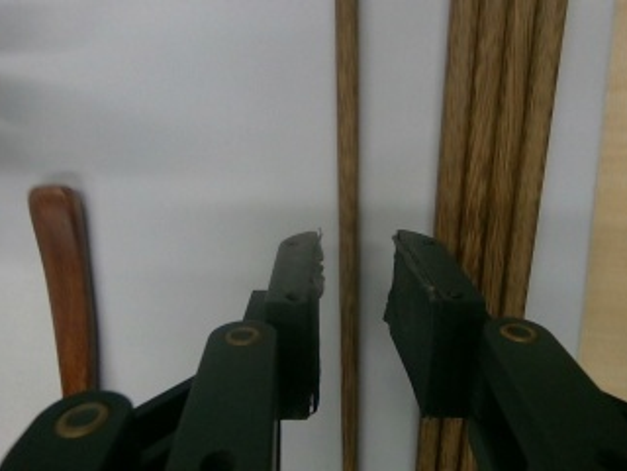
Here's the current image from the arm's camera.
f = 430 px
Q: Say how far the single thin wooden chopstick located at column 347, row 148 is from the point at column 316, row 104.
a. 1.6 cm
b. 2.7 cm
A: a
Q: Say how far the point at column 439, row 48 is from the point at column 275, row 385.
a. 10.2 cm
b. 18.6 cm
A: a
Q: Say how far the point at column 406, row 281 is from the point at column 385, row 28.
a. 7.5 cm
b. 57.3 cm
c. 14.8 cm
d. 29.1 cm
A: a
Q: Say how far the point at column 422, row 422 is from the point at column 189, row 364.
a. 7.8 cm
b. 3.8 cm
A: a
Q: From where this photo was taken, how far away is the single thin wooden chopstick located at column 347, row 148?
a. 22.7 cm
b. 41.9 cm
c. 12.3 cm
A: c
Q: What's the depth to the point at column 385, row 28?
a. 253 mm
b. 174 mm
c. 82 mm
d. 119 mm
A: d
